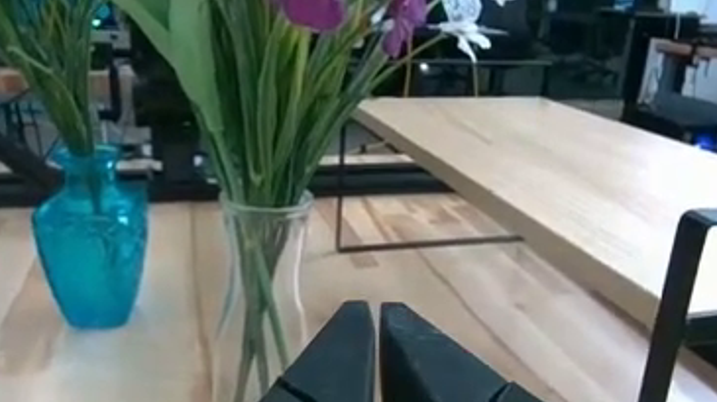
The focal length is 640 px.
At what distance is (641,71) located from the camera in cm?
364.3

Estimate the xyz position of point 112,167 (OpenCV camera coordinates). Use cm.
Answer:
(-17.0, -2.3, 43.4)

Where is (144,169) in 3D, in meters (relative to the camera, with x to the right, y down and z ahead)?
(-0.251, -0.036, 0.735)

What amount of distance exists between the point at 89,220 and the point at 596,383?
1.166 ft

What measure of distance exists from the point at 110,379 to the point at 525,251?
1.336 feet

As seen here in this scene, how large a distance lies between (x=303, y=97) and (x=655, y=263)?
161 mm

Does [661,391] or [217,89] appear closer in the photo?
[661,391]

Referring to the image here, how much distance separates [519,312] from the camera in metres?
0.51

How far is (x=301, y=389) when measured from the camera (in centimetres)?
7.2

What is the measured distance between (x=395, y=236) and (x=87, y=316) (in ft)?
1.05

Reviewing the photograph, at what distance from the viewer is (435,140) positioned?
434 millimetres

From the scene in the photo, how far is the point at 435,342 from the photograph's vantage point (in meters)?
0.09

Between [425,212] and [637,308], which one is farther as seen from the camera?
[425,212]

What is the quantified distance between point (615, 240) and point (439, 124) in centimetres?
23.0

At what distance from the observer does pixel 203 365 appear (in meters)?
0.42

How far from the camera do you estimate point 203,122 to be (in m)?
0.29

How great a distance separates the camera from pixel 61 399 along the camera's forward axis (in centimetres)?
37.3

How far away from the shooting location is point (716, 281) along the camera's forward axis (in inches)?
8.30

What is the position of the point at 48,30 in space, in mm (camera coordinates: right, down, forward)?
(-184, -101, 371)

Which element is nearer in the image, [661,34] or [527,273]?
[527,273]

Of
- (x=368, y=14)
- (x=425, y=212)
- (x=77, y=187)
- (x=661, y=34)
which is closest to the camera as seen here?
(x=368, y=14)

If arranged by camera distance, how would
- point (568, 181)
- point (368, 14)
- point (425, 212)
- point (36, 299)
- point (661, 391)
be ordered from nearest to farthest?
point (661, 391) → point (368, 14) → point (568, 181) → point (36, 299) → point (425, 212)

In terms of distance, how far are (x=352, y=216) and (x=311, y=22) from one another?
0.48 m
